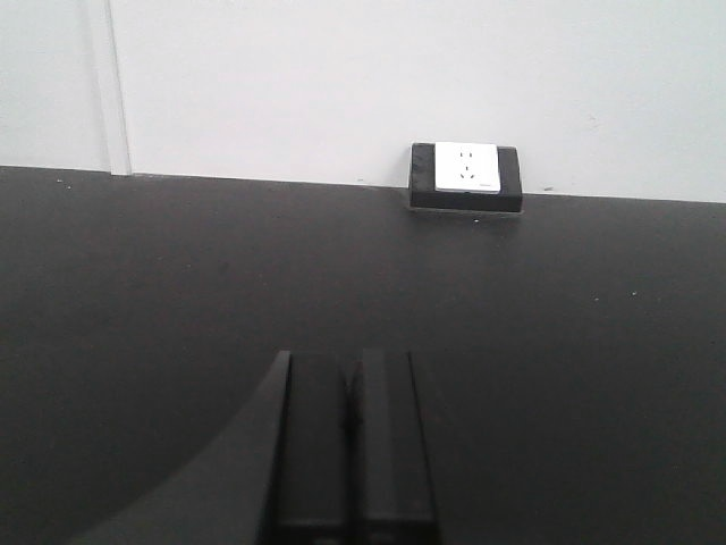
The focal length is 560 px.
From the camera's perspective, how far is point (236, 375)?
16.16 inches

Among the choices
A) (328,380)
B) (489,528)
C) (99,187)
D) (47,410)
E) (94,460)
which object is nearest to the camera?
(489,528)

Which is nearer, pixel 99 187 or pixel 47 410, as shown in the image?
pixel 47 410

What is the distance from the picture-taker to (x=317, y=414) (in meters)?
0.097

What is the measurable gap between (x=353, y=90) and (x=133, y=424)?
1.816 feet

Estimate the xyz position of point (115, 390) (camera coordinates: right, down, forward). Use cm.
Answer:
(-16.0, 9.7, 39.1)

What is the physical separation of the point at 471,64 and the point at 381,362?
718 mm

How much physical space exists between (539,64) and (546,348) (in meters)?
0.447

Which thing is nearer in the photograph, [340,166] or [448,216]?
[448,216]

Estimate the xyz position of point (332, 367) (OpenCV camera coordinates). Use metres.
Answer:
(-0.003, 0.023, 0.111)

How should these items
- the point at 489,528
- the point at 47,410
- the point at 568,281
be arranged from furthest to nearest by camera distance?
the point at 568,281
the point at 47,410
the point at 489,528

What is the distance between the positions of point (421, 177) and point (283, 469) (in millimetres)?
696

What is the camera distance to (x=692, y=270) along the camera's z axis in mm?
603

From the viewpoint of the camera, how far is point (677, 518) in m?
0.307

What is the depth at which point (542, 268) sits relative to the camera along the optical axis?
1.948 ft

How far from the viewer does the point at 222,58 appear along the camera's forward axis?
2.541ft

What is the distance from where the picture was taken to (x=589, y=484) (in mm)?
328

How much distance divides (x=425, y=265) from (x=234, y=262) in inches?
7.87

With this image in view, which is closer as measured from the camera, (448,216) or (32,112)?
(448,216)

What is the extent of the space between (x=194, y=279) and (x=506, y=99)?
490 millimetres

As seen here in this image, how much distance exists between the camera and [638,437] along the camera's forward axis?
36.5cm

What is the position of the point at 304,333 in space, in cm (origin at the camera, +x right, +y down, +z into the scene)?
(-3.6, 6.9, 46.4)

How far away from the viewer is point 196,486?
76 mm
